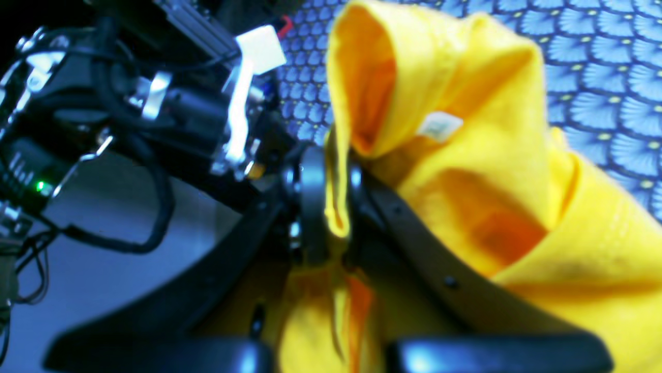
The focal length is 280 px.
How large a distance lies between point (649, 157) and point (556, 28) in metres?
0.12

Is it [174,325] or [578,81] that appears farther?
[578,81]

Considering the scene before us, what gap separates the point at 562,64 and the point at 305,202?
229 mm

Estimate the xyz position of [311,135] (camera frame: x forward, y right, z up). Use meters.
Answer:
(0.324, -0.024, 0.059)

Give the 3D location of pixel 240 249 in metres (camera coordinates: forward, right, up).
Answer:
(0.069, -0.022, -0.015)

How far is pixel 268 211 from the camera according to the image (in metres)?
0.09

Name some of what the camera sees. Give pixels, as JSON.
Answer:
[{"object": "white label", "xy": [440, 127]}]

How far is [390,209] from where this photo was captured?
8.2 centimetres

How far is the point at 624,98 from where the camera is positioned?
0.585ft

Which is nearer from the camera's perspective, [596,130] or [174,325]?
[174,325]

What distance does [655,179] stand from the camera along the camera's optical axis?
158mm

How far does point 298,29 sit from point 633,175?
39.7 centimetres

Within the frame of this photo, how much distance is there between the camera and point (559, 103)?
0.20 metres

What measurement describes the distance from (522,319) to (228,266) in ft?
0.19

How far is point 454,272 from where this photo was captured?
5.9 centimetres

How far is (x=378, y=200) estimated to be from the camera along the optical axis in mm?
85

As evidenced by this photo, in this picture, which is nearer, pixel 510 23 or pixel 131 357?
pixel 131 357

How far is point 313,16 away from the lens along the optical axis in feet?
1.31
